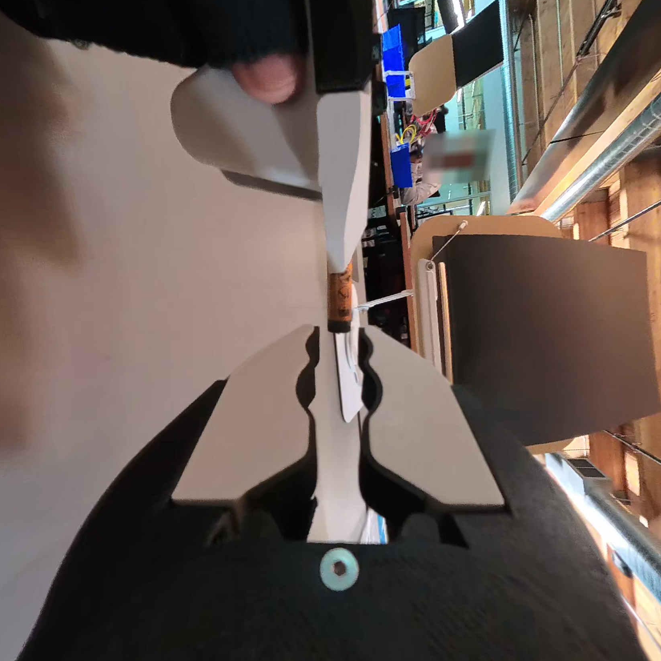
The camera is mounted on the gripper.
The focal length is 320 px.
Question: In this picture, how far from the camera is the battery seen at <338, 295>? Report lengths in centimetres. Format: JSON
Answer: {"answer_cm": 13.2}

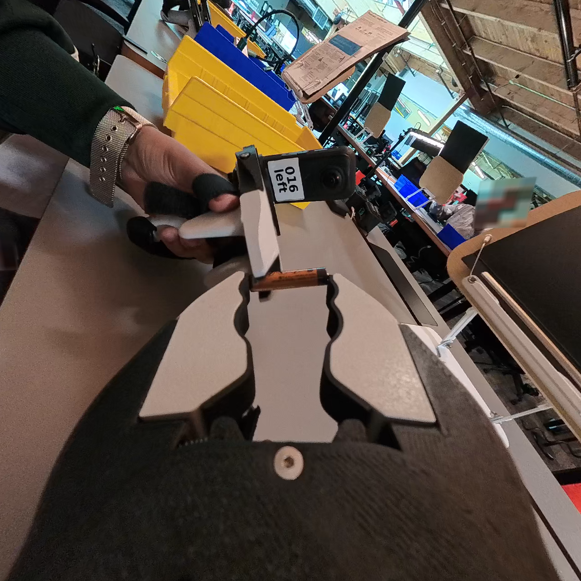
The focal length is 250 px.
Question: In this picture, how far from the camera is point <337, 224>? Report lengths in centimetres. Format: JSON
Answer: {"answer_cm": 61.8}

